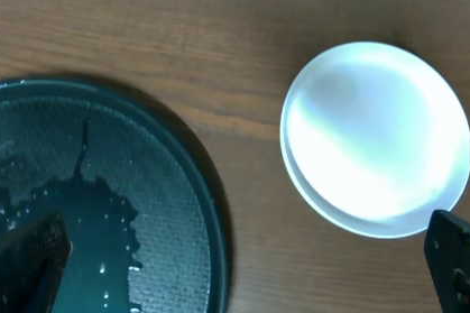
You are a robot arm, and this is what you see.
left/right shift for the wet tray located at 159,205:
Left by 7.6 centimeters.
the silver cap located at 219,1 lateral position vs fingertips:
Not in frame.
